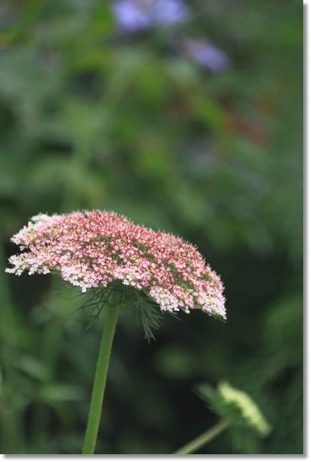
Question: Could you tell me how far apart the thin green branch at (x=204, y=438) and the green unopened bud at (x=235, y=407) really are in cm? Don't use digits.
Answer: Three centimetres.

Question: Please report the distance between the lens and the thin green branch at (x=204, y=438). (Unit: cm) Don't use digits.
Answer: Forty-five centimetres.

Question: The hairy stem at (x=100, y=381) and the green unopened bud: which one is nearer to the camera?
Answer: The hairy stem.

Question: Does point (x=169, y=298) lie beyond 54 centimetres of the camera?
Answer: Nope.

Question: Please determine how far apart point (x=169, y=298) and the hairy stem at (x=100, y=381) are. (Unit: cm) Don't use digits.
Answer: Five centimetres.

